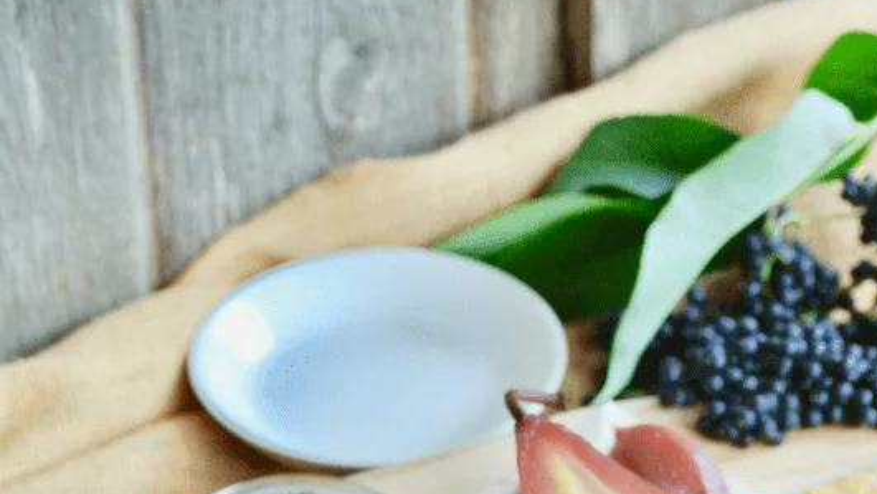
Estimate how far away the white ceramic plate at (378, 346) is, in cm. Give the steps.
Edges: (190, 386), (563, 329)
True size ~ 13.0 cm
Size in pixels = sqrt((563 - 190)**2 + (386 - 329)**2) = 377 px
Focal length ~ 3010 px
Depth = focal length * true size / size in pixels = 3010 * 13.0 / 377 = 103.8 cm
